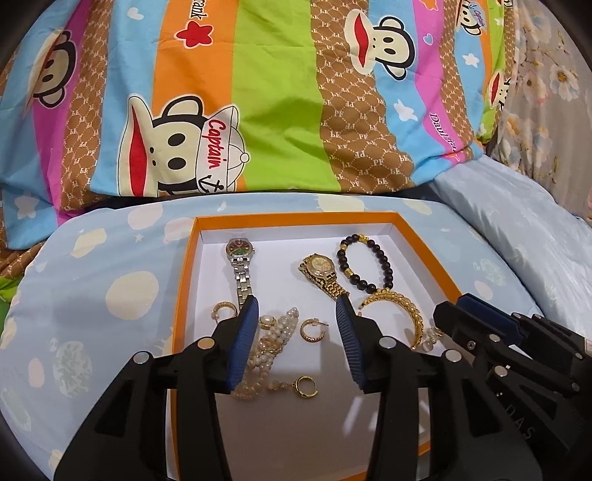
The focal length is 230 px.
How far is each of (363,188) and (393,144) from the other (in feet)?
0.34

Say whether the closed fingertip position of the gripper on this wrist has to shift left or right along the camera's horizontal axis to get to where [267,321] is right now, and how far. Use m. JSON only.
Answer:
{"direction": "left", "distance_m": 0.019}

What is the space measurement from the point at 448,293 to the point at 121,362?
0.847ft

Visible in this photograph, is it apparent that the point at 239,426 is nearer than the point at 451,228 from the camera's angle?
Yes

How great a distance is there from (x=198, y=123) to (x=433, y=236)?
0.37m

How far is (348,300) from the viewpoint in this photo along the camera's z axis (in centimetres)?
11.1

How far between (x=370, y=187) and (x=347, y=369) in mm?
313

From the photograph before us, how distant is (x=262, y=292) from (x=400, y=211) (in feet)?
0.73

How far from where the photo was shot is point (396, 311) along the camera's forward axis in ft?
0.55

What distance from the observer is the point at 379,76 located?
36.7cm

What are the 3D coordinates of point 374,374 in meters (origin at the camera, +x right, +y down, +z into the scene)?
(0.027, 0.046, 0.065)

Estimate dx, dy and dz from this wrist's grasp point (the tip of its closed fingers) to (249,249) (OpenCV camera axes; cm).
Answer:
(-4.0, -2.7, 6.3)

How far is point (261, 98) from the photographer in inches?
11.89

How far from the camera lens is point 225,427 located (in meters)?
0.09

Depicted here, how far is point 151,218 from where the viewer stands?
21.8 centimetres

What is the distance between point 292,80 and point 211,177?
0.21 meters

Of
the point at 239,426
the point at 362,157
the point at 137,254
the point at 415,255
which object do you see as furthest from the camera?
the point at 362,157

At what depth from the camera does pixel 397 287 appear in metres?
0.19

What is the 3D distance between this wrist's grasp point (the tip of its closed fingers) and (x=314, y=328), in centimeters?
3.7

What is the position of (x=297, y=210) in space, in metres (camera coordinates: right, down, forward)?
(0.002, -0.033, 0.255)

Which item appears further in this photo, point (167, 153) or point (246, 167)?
point (246, 167)

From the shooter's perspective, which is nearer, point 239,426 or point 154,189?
point 239,426

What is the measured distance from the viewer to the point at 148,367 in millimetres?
59

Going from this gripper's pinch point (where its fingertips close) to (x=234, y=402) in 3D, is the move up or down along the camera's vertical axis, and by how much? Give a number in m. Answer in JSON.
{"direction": "down", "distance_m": 0.061}

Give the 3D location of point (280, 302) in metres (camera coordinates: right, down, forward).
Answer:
(-0.012, 0.047, 0.165)

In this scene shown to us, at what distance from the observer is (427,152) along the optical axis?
358mm

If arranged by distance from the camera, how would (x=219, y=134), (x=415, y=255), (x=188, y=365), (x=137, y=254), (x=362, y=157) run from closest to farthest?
1. (x=188, y=365)
2. (x=137, y=254)
3. (x=415, y=255)
4. (x=219, y=134)
5. (x=362, y=157)
